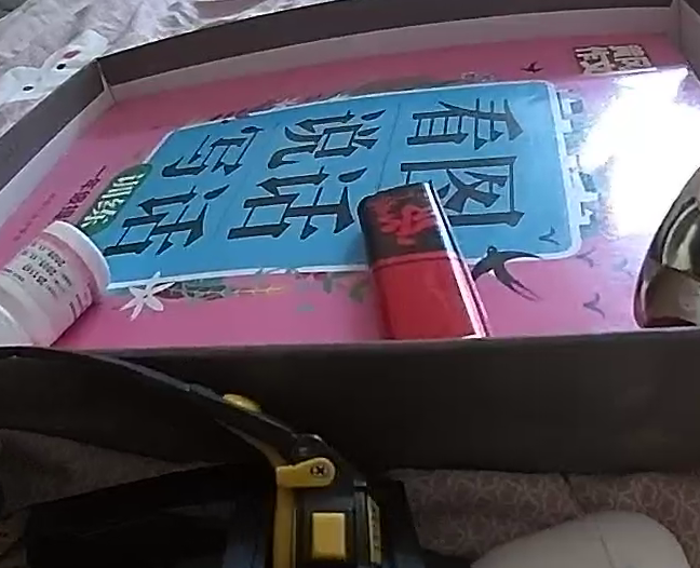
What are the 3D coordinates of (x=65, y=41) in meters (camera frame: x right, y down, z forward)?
(-0.239, -0.211, 0.503)

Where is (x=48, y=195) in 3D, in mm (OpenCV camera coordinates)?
(-133, -41, 272)

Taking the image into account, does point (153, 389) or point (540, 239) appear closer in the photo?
point (153, 389)

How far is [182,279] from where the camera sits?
19.3cm

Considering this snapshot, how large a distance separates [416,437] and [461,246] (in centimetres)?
6.8

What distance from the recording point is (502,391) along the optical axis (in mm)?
110

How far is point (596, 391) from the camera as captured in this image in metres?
0.106

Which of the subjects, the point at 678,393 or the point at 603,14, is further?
the point at 603,14

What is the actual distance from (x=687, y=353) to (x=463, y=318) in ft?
0.168

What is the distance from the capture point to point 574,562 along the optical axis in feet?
0.330

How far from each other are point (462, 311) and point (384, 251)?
1.30 inches

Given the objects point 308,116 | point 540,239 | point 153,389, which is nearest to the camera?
point 153,389

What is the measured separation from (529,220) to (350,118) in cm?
10.0

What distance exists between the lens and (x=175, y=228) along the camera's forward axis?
0.218 meters

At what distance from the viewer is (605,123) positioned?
0.693ft

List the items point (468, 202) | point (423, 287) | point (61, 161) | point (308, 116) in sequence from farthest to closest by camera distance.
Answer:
1. point (61, 161)
2. point (308, 116)
3. point (468, 202)
4. point (423, 287)

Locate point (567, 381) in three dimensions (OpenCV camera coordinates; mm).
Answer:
(36, 16, 105)

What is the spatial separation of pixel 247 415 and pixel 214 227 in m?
0.114

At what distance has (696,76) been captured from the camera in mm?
225

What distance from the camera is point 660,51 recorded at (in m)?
0.247

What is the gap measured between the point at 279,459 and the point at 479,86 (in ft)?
0.635

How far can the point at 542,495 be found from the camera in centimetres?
12.1
